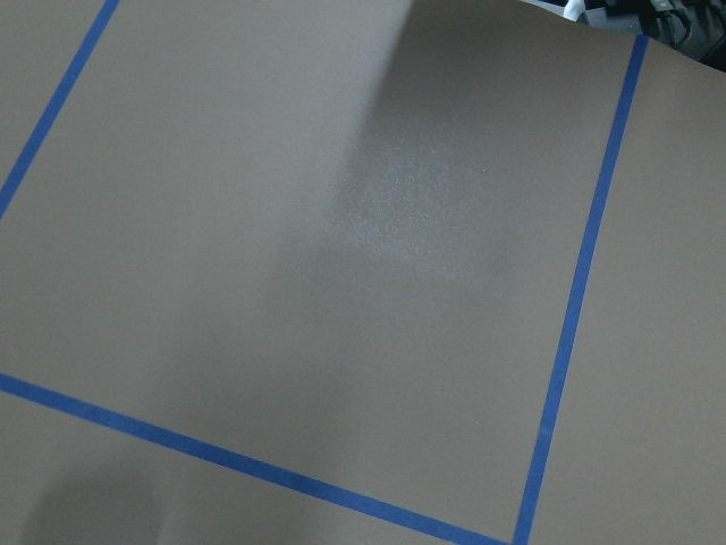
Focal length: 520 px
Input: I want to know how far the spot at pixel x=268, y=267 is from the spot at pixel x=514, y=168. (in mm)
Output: 198
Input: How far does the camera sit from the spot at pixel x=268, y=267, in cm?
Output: 36.5
